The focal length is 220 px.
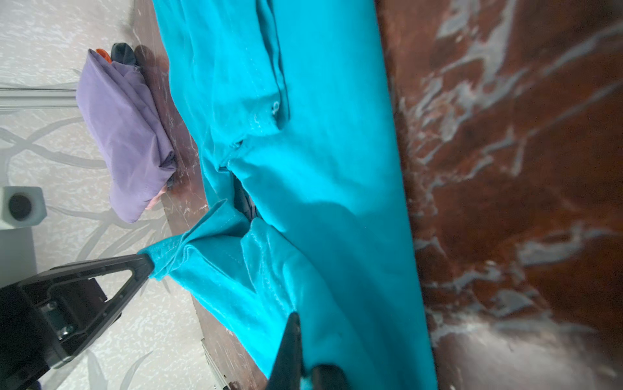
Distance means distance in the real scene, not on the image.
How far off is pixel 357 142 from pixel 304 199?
4.2cm

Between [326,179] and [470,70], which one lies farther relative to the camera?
[326,179]

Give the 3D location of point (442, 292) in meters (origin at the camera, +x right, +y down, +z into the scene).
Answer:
(0.053, 0.035, 0.084)

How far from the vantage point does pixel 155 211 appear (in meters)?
0.664

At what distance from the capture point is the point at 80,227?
56.2 cm

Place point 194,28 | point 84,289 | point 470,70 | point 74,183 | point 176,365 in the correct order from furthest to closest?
point 176,365
point 74,183
point 84,289
point 194,28
point 470,70

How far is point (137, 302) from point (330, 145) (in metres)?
0.783

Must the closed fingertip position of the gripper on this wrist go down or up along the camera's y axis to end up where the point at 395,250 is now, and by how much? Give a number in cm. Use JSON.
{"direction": "up", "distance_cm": 2.9}

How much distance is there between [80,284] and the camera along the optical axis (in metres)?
0.186

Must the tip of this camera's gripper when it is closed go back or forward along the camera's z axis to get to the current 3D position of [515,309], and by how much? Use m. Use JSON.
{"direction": "back", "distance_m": 0.026}

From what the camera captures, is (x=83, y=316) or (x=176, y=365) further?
(x=176, y=365)

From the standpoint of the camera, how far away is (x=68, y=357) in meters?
0.163

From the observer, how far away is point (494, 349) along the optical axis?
2.98 inches

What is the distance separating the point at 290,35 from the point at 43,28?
1.776 ft

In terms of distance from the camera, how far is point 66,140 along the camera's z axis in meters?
0.552

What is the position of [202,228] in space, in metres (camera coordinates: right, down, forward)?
(-0.075, 0.023, 0.162)

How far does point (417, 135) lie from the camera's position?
0.253 ft

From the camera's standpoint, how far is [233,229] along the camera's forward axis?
0.564 ft

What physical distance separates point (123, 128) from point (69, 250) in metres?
0.434

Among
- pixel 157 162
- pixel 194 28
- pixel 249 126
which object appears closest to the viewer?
pixel 249 126

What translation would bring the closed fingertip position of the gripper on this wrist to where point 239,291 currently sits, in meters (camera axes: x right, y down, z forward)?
(-0.043, 0.011, 0.057)

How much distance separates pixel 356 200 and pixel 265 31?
0.090 meters

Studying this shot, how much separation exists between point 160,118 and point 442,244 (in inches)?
16.58

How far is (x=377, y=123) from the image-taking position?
84mm

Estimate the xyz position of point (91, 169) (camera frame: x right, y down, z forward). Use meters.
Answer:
(-0.562, -0.066, 0.580)

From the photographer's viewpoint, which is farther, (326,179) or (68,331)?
(68,331)

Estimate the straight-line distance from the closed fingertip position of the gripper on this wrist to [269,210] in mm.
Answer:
60
